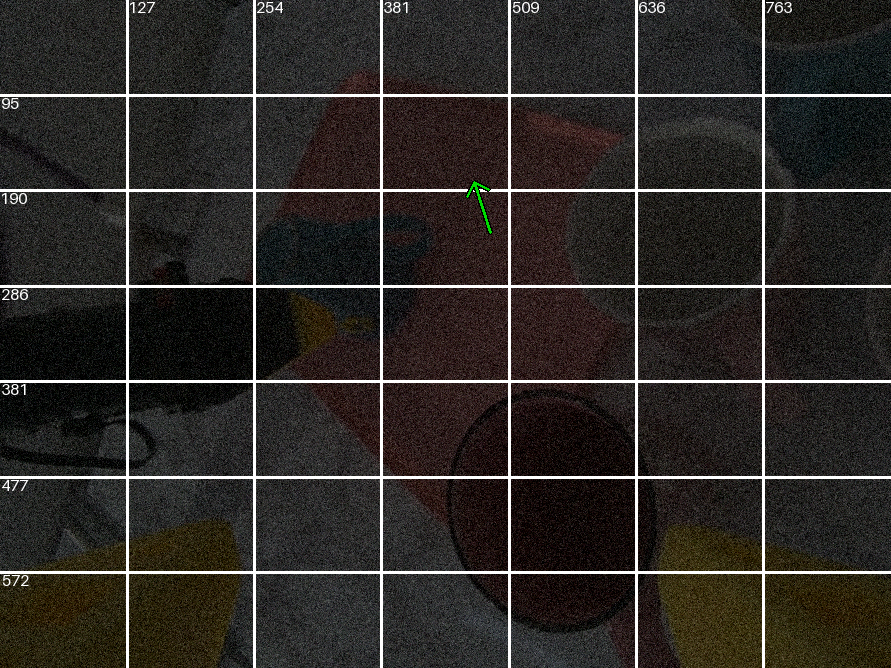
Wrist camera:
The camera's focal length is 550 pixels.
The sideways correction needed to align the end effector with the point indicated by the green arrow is 1.7 cm to the right.
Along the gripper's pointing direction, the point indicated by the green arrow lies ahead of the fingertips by 35.6 cm.
